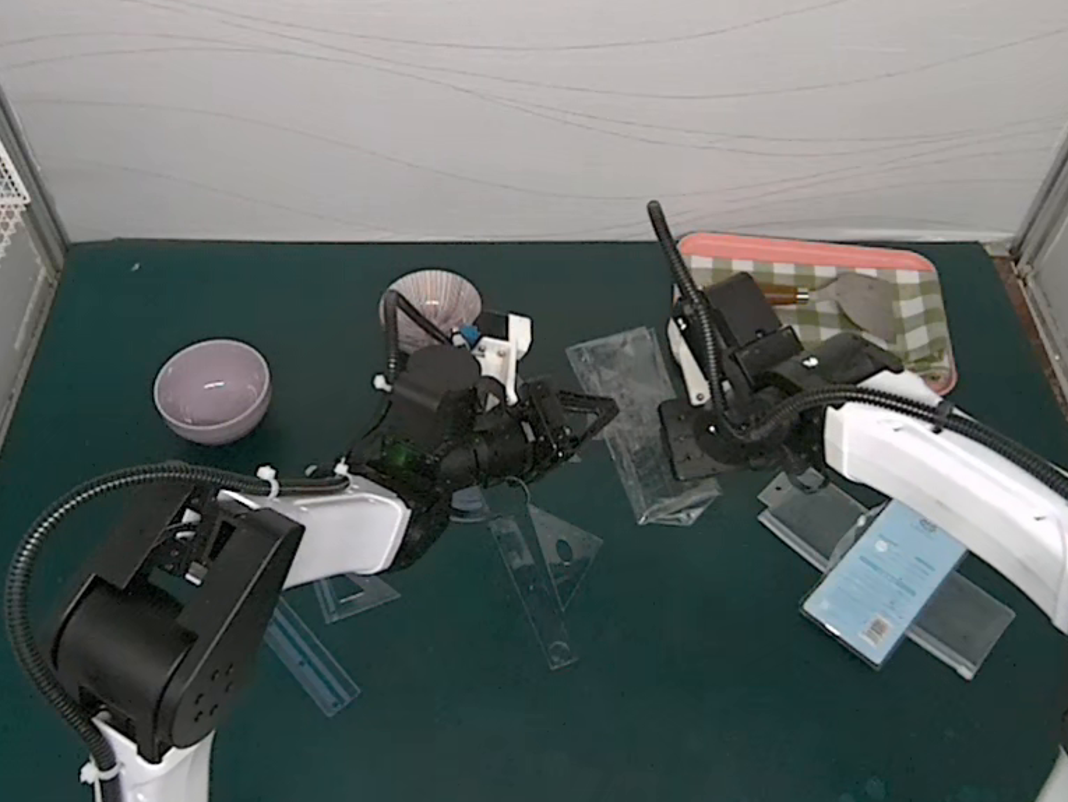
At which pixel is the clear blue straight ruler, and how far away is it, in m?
(310, 665), 0.907 m
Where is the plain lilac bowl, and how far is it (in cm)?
(207, 390), 106.5 cm
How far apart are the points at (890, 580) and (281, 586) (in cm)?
63.0
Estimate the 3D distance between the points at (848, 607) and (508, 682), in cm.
31.7
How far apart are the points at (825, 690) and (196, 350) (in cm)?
69.7
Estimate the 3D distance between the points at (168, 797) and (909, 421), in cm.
47.0
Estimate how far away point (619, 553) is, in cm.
98.5
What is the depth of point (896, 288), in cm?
118.8
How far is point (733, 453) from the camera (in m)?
0.755
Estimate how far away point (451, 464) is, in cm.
78.2
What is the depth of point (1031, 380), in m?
1.130
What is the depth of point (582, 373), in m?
0.921
